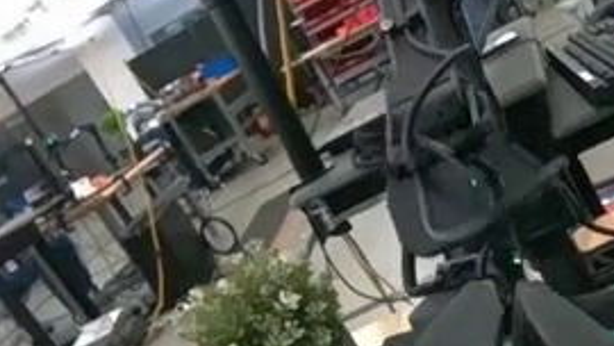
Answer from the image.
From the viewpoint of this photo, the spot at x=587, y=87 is 111.9 cm away.
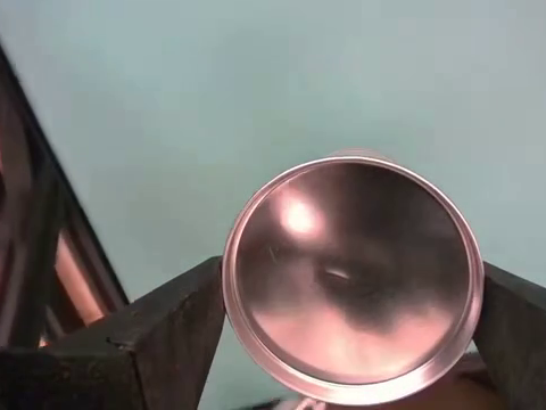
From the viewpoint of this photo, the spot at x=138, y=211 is 27.4 cm away.
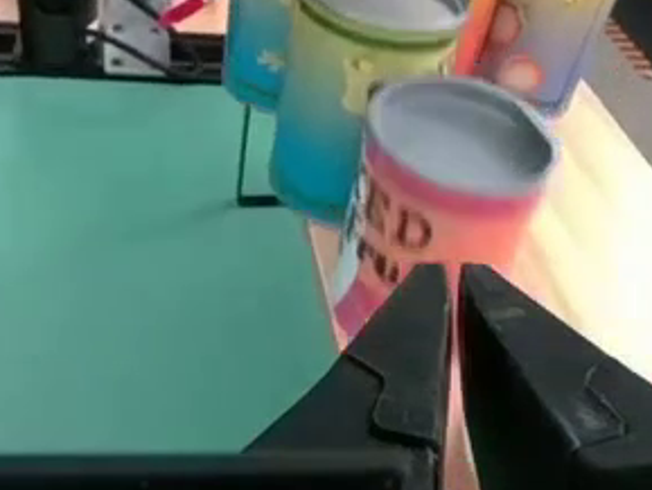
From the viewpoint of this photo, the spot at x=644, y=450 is 5.7 cm away.
